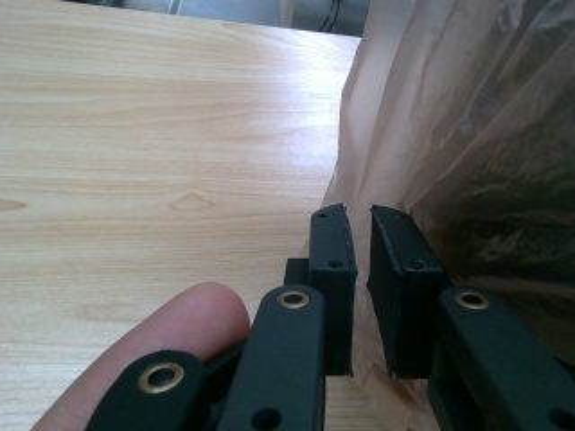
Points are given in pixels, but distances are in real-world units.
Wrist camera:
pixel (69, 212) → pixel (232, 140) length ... 91 mm.
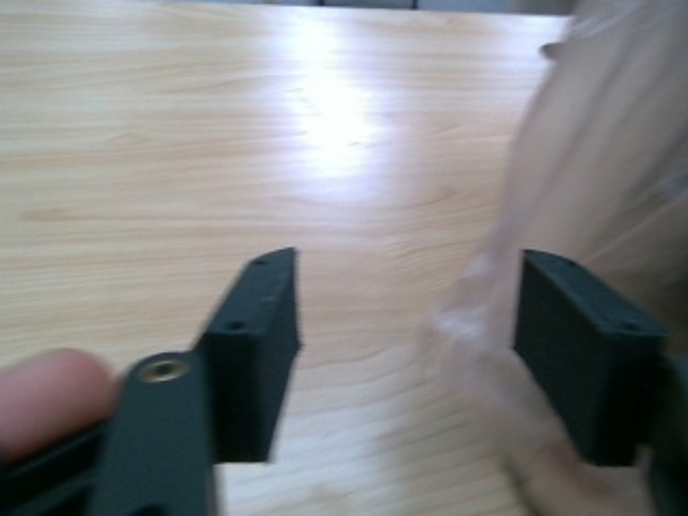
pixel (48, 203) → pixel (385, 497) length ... 201 mm.
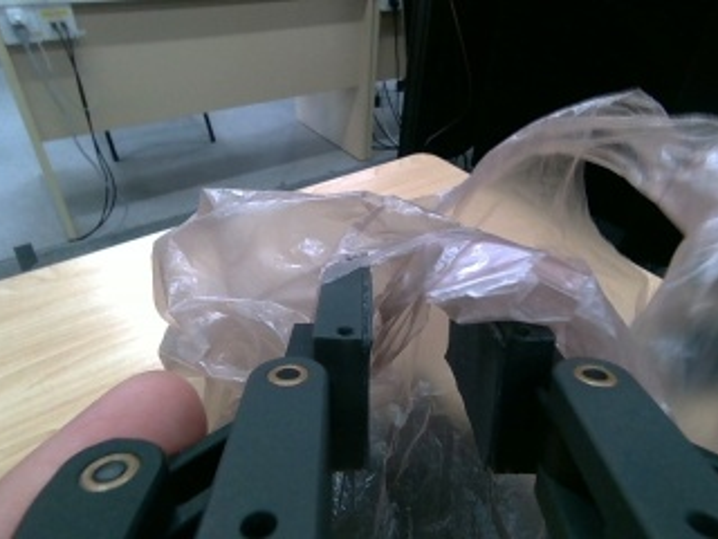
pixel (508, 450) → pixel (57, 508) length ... 65 mm.
